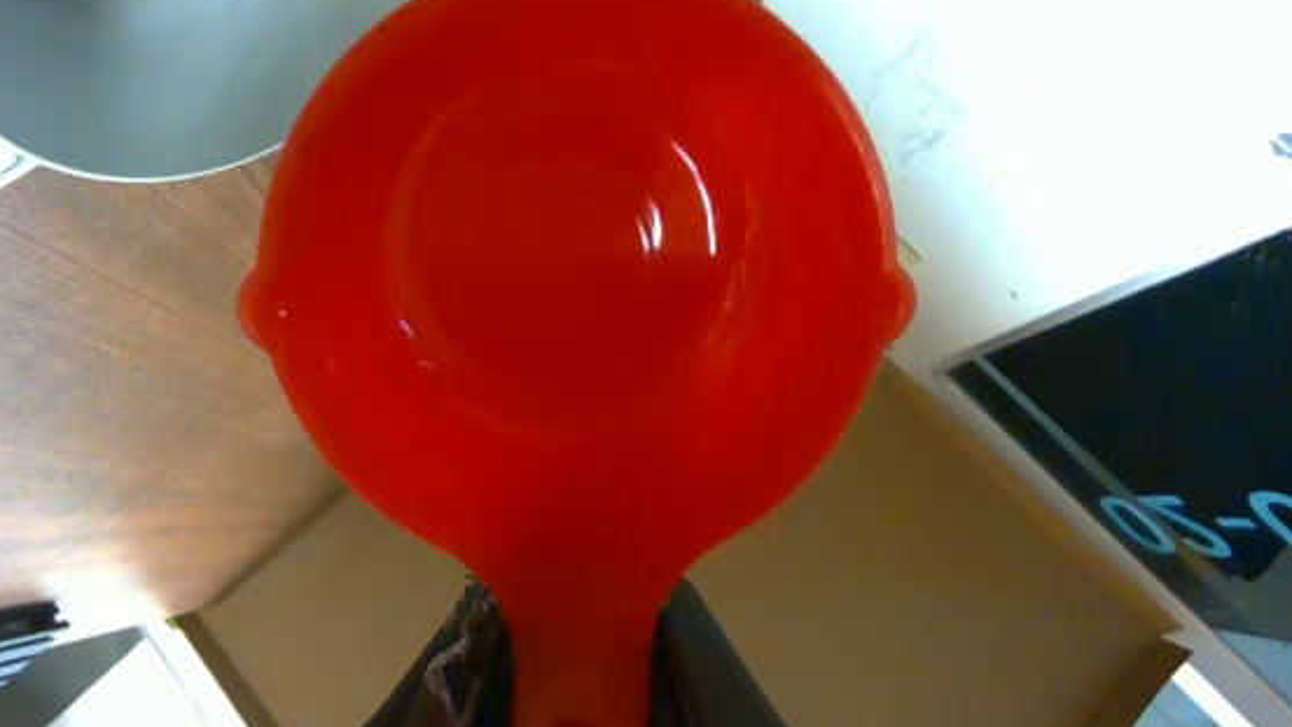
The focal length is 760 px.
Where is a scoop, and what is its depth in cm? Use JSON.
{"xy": [578, 291], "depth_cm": 9.4}
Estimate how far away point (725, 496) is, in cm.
8.5
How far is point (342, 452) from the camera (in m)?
0.078
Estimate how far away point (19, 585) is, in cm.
49.1
